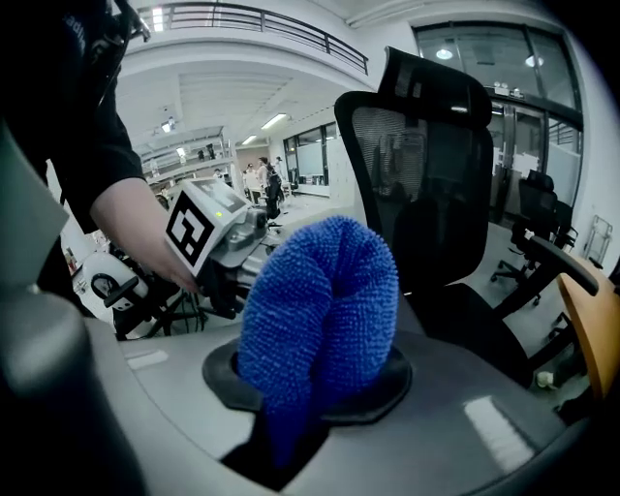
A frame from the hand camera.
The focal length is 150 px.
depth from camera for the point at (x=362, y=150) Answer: I'd say 28.9 centimetres.
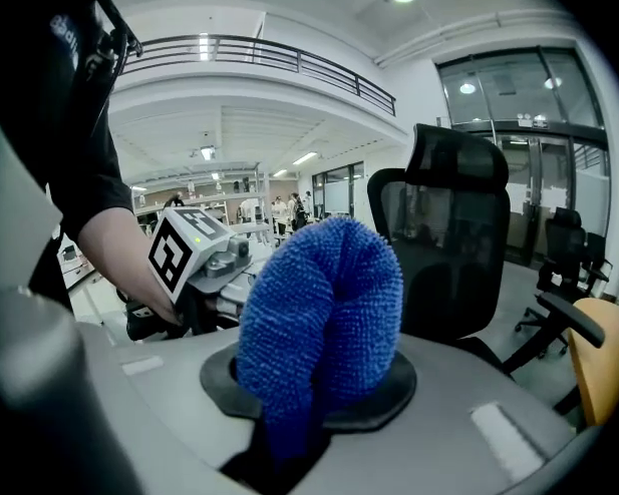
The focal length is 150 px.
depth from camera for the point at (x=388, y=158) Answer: I'd say 330.6 centimetres.
